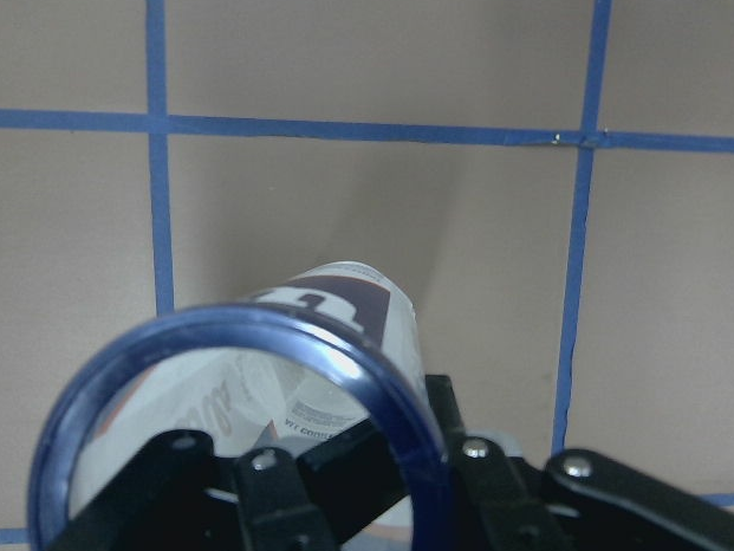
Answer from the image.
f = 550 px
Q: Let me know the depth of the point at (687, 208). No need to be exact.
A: ~34 centimetres.
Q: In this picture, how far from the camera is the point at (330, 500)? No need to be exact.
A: ~9 centimetres.
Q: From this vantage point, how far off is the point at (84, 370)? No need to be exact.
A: ~15 centimetres.
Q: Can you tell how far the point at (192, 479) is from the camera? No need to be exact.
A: ~11 centimetres.
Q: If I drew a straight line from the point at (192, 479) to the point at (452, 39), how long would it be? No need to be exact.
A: ~28 centimetres.
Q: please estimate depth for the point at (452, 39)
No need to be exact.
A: ~31 centimetres.
